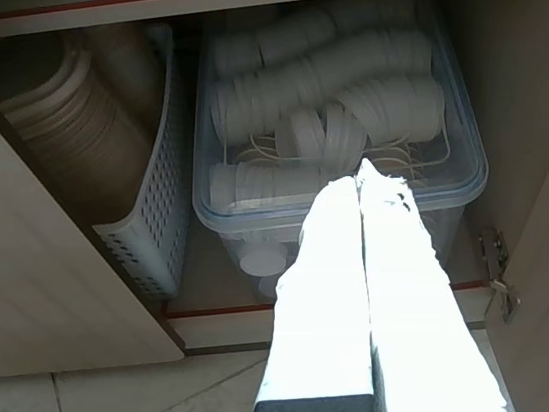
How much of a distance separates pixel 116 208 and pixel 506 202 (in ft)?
1.47

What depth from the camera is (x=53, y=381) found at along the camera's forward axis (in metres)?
0.80

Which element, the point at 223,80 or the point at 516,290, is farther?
the point at 223,80

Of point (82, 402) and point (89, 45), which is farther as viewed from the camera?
point (82, 402)

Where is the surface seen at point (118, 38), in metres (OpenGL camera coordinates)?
(-0.184, 0.199, -0.643)

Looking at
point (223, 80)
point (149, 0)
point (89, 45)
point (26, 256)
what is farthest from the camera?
point (223, 80)

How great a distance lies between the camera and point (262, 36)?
0.70 meters

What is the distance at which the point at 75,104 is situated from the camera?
541mm

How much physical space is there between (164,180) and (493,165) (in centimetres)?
40.0

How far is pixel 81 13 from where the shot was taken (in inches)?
16.70

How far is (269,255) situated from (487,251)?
261mm

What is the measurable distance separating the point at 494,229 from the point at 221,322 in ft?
1.20

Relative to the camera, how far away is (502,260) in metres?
0.58

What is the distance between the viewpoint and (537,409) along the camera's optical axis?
537mm

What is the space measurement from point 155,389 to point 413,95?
54.3 cm

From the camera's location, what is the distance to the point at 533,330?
0.52 metres

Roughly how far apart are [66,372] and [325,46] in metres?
0.60

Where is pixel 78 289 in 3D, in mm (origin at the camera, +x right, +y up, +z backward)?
(-197, -85, -544)

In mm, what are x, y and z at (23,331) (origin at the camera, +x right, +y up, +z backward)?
(-291, -147, -629)

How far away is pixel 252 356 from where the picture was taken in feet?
2.53

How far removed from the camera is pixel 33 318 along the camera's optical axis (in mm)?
599

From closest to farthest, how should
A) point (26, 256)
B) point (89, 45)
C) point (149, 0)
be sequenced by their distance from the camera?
point (149, 0), point (26, 256), point (89, 45)

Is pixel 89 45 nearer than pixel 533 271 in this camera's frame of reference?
No
